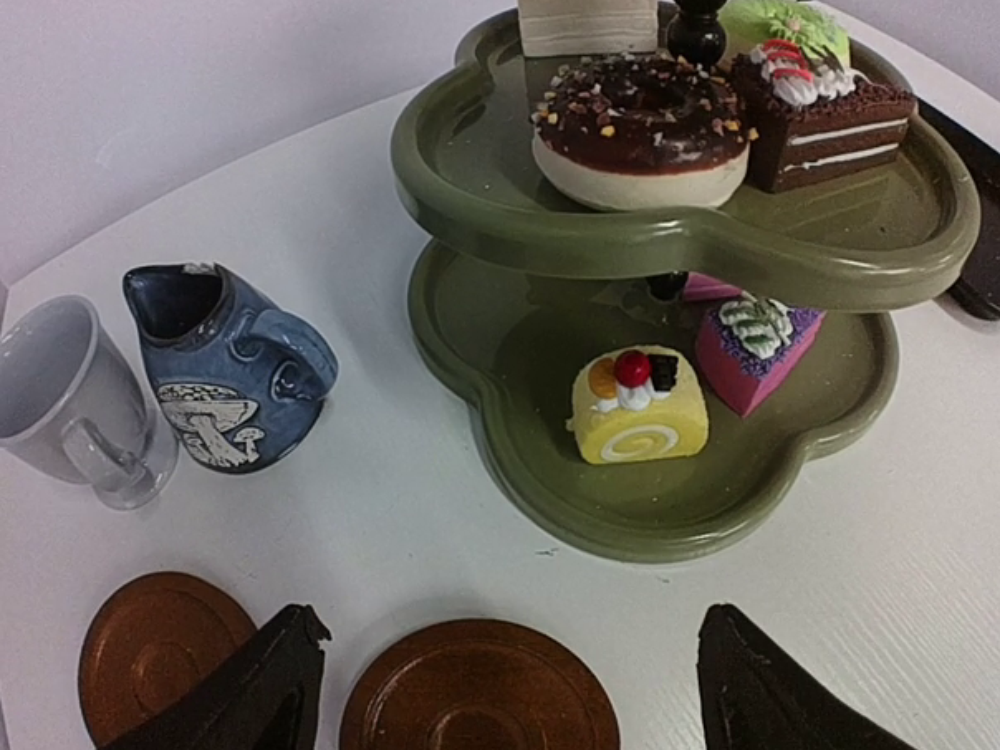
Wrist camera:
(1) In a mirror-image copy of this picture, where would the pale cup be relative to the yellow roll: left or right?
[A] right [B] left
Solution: A
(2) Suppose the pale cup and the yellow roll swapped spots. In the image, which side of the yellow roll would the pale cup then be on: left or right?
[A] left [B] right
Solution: B
